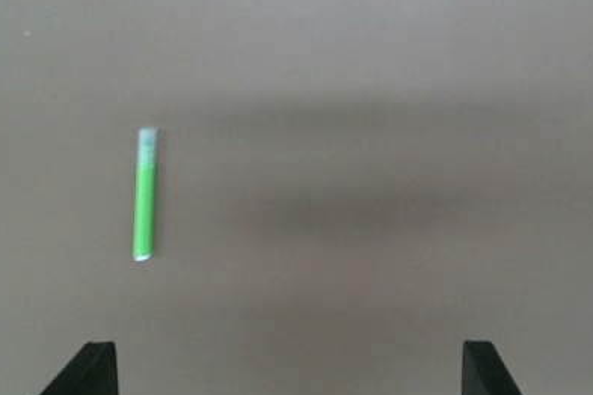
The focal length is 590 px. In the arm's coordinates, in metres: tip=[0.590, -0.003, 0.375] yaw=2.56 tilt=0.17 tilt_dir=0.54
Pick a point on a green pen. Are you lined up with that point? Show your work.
Green pen: at (144, 235)
Spot straight below the gripper: (347, 99)
Offset right in the picture ≈ -0.201 m
Offset up in the picture ≈ -0.133 m
Picture right, in the arm's axes = (cos(yaw), sin(yaw)) = (cos(2.56), sin(2.56)) = (-0.836, 0.549)
Picture up, in the arm's axes = (-sin(yaw), cos(yaw)) = (-0.549, -0.836)
Move = offset right × picture right + offset up × picture up = -0.201 × (-0.836, 0.549) + (-0.133) × (-0.549, -0.836) = (0.241, 0.001) m
New position = tip + move = (0.590, -0.003) + (0.241, 0.001) = (0.831, -0.002) m
Distance to move = √(0.241² + 0.001²) = 0.241 m
Lined up (within 0.02 m)? 0.241 ≥ 0.02, so no
